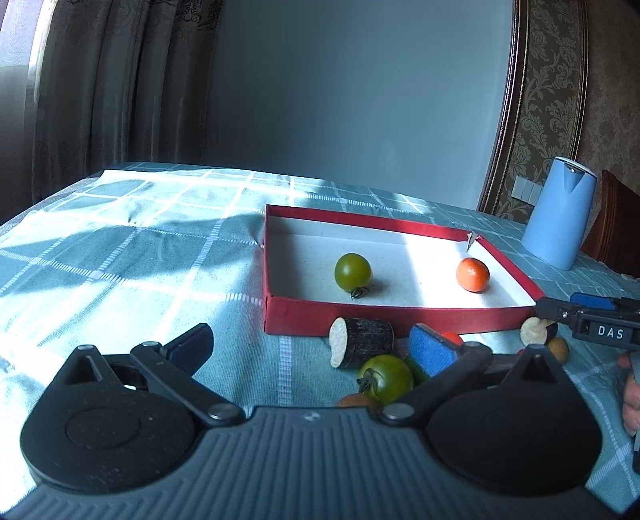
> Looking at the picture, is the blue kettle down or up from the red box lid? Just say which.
Up
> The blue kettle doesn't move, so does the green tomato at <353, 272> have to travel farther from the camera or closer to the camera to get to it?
Farther
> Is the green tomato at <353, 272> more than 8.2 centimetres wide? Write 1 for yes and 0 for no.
0
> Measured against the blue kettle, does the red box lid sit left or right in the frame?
Left
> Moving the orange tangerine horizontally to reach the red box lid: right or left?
Left
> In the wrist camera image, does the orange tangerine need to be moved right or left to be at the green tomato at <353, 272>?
Left
